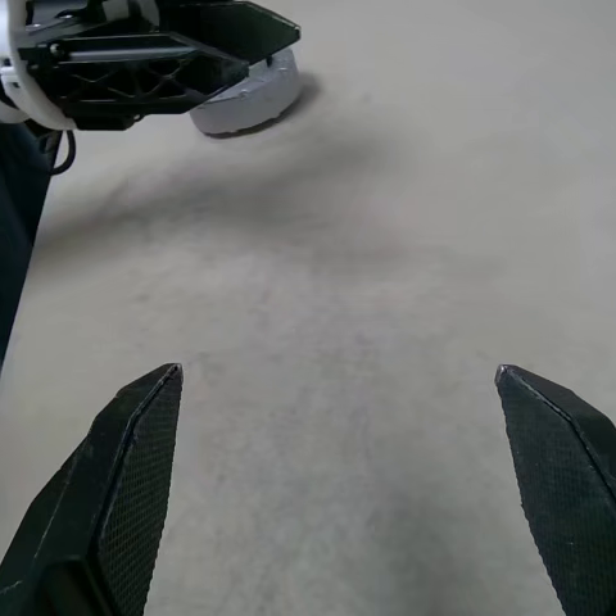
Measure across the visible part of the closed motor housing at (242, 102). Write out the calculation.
Real size ≈ 8.0 cm
Edge pixels: (195, 126), (299, 74)
Size in pixels = √((299 − 195)² + (126 − 74)²) = 116 px
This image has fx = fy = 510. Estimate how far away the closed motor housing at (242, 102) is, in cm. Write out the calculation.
Depth = focal length × real size / size in pixels = 510 × 8.0 / 116 = 35.2 cm
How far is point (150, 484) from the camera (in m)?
0.081
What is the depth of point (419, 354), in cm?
19.0
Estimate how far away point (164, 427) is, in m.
0.092
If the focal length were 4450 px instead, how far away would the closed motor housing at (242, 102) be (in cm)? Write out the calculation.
Depth = focal length × real size / size in pixels = 4450 × 8.0 / 116 = 306.9 cm
